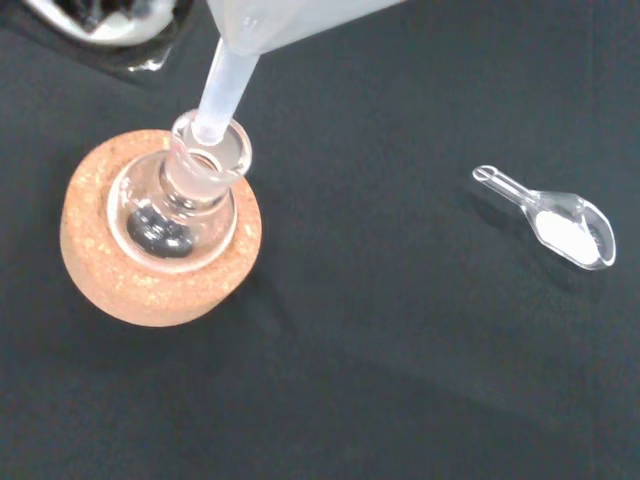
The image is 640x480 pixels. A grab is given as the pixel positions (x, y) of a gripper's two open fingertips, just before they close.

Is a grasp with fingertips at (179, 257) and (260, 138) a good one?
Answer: Yes

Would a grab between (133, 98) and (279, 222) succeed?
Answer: Yes

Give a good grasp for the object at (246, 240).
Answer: [[98, 129], [270, 237]]

